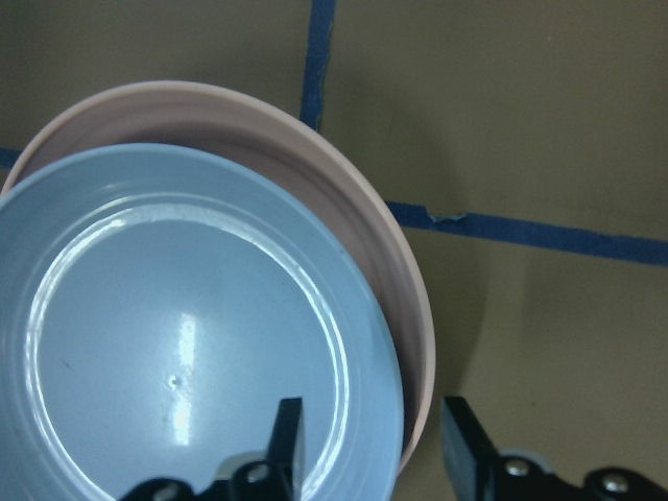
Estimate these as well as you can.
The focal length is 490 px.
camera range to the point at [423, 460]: 22.5 centimetres
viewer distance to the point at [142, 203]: 20.2 centimetres
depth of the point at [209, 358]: 22.1 centimetres
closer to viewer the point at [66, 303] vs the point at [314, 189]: The point at [314, 189]
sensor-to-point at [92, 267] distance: 21.8 centimetres
